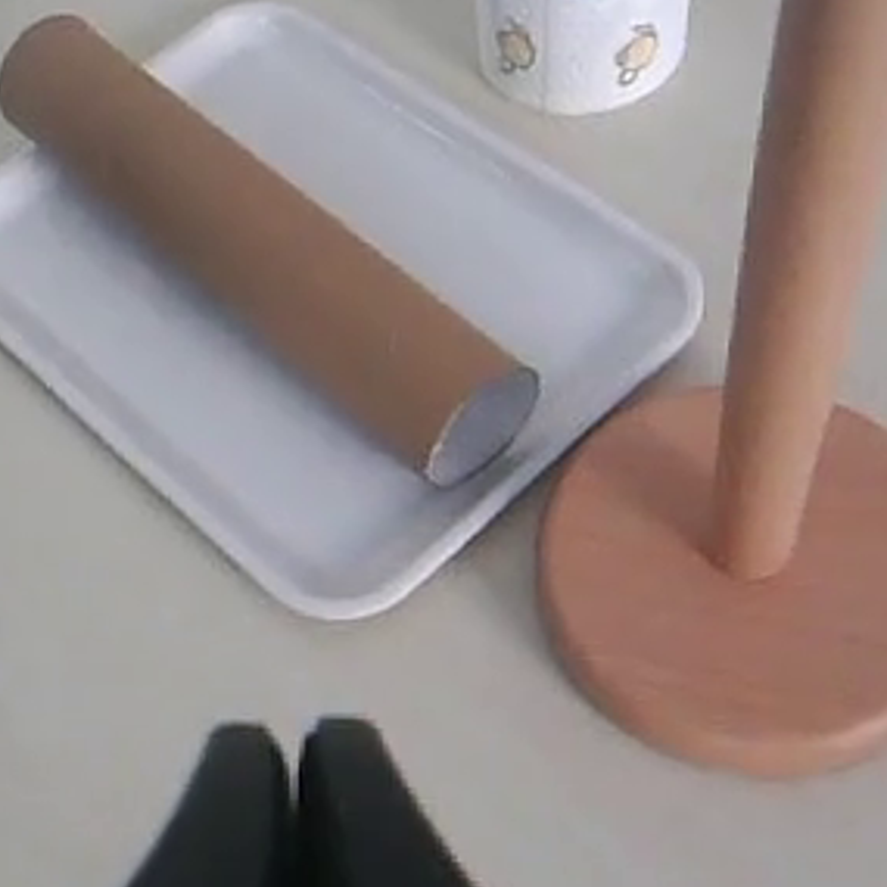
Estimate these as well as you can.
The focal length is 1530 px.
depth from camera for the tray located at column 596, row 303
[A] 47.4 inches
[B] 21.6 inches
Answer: B
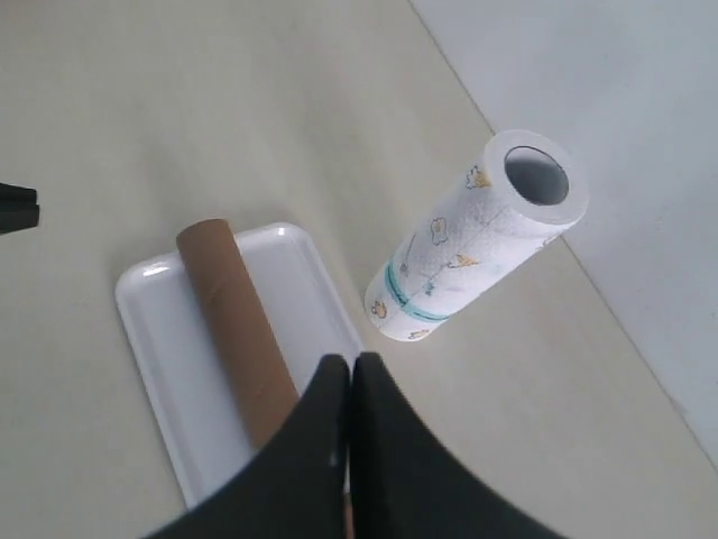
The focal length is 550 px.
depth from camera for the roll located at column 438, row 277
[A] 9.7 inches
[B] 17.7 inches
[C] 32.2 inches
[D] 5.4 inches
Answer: B
